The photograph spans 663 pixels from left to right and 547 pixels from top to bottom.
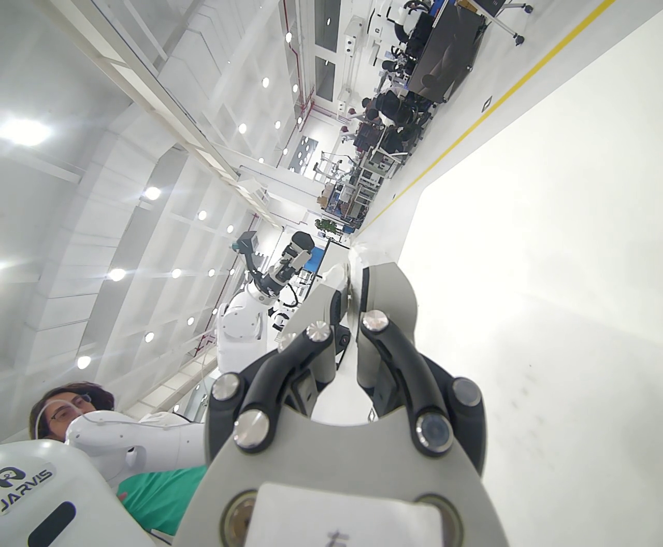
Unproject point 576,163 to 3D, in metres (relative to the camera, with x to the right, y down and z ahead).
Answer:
(0.252, -0.106, 0.251)

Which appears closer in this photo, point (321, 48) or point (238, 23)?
point (238, 23)

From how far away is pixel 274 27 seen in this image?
4433 mm

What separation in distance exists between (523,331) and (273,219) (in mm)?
7035

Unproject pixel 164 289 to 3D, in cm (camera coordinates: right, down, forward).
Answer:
(-342.3, 51.8, 475.6)

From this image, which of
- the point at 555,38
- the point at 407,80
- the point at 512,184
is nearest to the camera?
the point at 512,184

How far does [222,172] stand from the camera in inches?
183.99

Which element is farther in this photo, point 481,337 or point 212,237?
point 212,237

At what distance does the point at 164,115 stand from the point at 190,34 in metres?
1.08

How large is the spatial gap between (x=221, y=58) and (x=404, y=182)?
137.53 inches

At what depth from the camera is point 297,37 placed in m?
5.19

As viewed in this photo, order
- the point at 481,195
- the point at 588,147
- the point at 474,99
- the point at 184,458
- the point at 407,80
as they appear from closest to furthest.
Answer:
the point at 588,147, the point at 481,195, the point at 184,458, the point at 474,99, the point at 407,80

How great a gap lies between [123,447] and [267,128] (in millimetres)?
6670

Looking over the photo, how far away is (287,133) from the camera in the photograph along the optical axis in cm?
679.5

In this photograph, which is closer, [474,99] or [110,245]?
[474,99]

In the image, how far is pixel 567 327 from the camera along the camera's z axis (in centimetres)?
20.3

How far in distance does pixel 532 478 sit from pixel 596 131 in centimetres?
32.9

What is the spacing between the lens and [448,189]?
0.56 meters

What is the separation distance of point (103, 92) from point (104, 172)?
34.06 inches

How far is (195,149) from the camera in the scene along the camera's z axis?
12.603ft

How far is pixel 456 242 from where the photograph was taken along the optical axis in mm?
442

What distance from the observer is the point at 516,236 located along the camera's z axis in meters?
0.30

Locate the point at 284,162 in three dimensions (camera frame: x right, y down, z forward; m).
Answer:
(-1.483, -2.823, 6.902)
